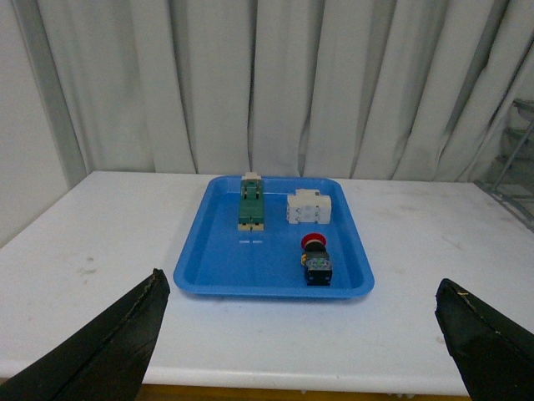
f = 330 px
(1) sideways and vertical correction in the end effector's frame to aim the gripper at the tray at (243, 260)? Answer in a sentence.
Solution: The sideways and vertical offset from the gripper's axis to the tray at (243, 260) is 4.4 centimetres to the left and 25.7 centimetres down.
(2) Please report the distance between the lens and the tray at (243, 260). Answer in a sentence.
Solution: Looking through the camera, the tray is about 50.8 centimetres away.
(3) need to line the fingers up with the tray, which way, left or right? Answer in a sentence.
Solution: Aligning the TCP with the tray requires a shift to the left.
